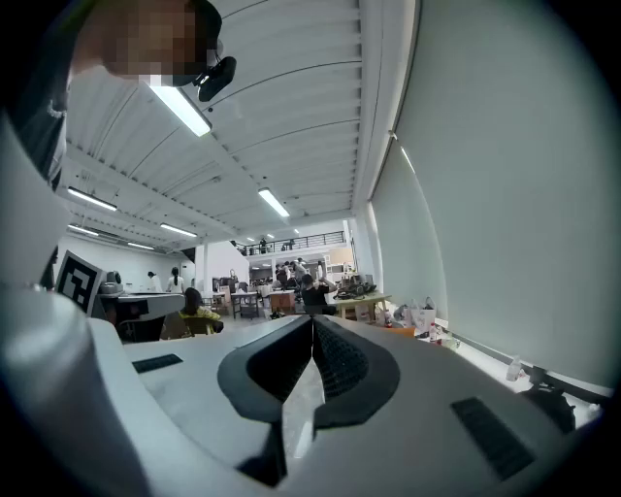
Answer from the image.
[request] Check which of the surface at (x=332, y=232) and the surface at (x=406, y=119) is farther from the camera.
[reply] the surface at (x=332, y=232)
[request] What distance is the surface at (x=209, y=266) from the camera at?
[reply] roughly 427 cm
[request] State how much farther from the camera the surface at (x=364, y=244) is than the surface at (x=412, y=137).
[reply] roughly 226 cm
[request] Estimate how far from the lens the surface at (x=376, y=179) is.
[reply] roughly 218 cm
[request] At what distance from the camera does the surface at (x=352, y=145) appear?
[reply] roughly 186 cm
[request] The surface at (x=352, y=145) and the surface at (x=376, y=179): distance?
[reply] roughly 68 cm
